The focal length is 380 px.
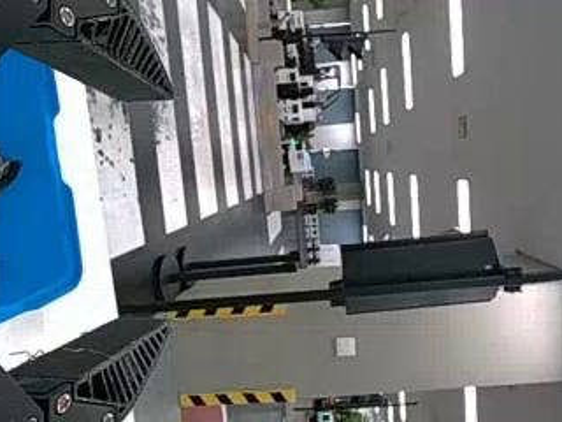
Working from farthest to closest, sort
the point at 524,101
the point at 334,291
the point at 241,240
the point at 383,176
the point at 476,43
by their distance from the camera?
the point at 383,176 → the point at 241,240 → the point at 476,43 → the point at 524,101 → the point at 334,291

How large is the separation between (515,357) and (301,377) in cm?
142.3

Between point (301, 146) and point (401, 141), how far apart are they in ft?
10.16

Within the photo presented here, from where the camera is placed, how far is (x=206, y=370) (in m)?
2.62

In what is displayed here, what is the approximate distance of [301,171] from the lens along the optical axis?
393.87 inches

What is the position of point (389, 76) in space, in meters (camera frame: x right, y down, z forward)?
(2.166, -2.696, 7.433)

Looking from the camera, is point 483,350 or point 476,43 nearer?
point 483,350

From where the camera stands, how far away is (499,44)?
3142mm

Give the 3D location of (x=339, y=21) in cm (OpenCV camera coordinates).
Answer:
(141.1, -451.4, 893.0)

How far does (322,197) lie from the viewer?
11289 millimetres

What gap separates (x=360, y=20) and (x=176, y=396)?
27.791 ft

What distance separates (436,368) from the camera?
244.1 cm

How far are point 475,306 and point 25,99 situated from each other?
2.58 meters

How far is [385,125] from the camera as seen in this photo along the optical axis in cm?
828.3

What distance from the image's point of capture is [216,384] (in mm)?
2620

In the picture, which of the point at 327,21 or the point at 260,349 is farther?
the point at 327,21

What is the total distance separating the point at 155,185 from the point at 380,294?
1669 millimetres

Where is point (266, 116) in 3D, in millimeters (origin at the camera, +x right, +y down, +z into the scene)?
(-275, -1828, 7421)

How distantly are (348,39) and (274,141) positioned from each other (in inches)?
91.42

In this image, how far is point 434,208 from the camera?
528.3 cm

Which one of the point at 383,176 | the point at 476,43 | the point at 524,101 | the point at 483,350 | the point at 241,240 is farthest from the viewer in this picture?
the point at 383,176

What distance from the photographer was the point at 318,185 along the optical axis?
37.009 feet

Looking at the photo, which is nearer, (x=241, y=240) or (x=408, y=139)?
(x=241, y=240)
